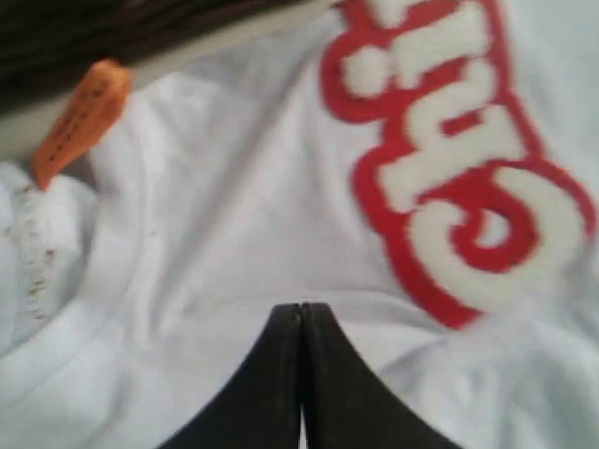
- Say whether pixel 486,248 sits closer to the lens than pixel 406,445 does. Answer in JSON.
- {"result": false}
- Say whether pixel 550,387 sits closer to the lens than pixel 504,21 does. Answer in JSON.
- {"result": true}
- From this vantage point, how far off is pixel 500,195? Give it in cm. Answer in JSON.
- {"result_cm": 22.0}
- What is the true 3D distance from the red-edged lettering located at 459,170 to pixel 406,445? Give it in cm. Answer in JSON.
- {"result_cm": 17.6}
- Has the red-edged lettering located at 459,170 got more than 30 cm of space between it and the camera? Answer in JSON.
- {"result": false}
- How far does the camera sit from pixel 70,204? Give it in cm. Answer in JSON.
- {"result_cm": 20.4}
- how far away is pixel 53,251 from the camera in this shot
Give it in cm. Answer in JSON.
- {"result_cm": 19.8}
